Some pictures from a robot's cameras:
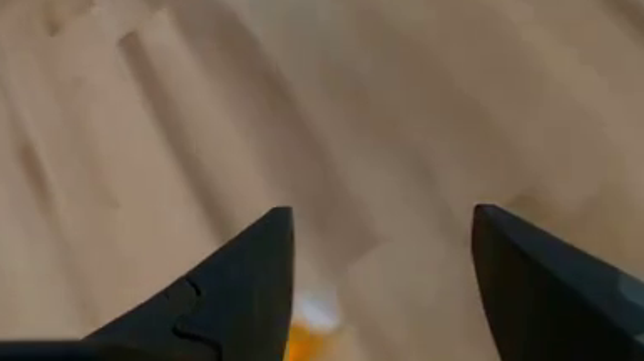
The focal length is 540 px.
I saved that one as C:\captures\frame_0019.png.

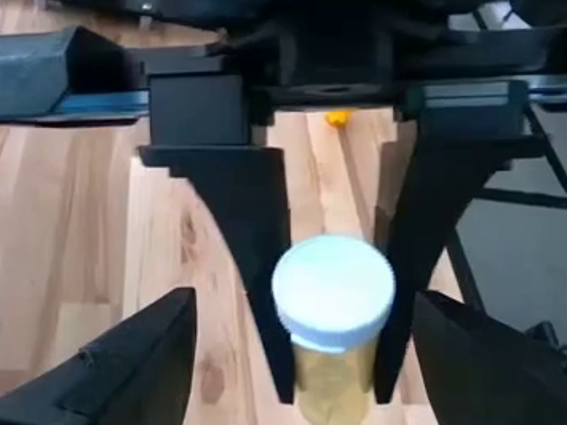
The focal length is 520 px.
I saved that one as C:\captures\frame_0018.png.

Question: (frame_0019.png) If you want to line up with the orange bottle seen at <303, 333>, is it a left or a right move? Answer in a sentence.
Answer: Compared with the jaws, the orange bottle seen at <303, 333> is off to the left.

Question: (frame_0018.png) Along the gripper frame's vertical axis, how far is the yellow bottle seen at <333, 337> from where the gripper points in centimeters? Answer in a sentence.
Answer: In gripper coordinates, the vertical delta from the gripper's pointing axis to the yellow bottle seen at <333, 337> is 0.3 centimeters down.

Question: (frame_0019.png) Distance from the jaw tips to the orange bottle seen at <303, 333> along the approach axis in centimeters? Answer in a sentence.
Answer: The remaining forward travel before the fingers are even with the orange bottle seen at <303, 333> is 14.3 centimeters.

